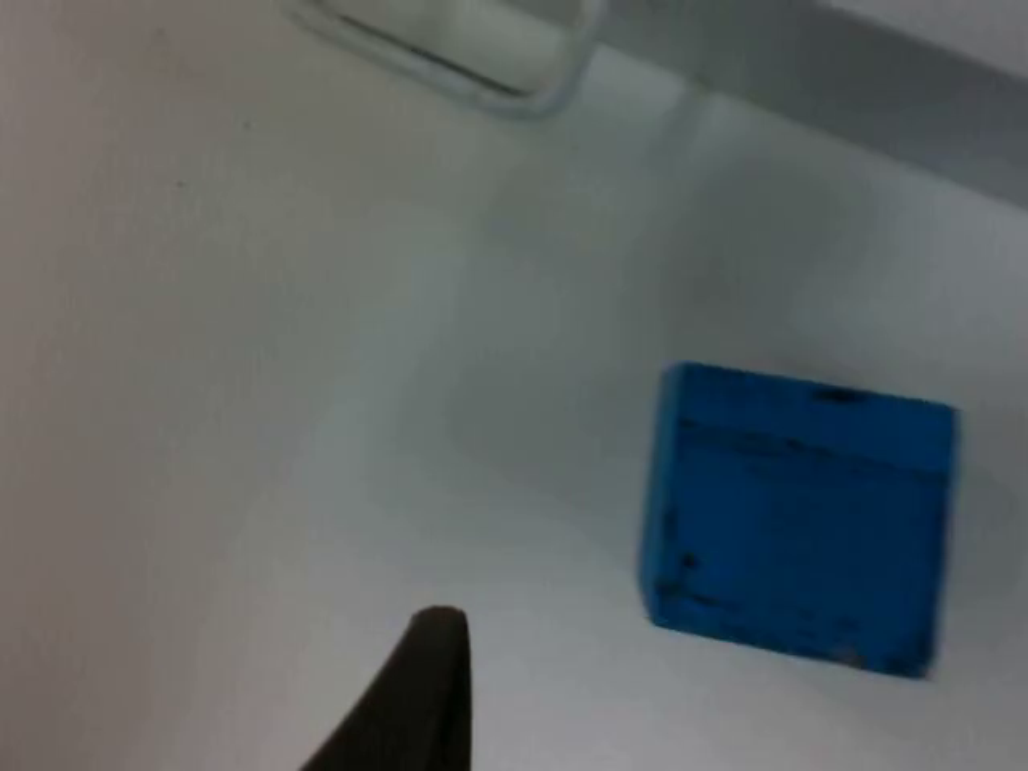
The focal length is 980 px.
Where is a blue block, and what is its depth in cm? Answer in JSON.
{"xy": [795, 514], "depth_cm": 17.0}
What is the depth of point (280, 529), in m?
0.235
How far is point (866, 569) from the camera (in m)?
0.169
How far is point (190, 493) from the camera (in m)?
0.238
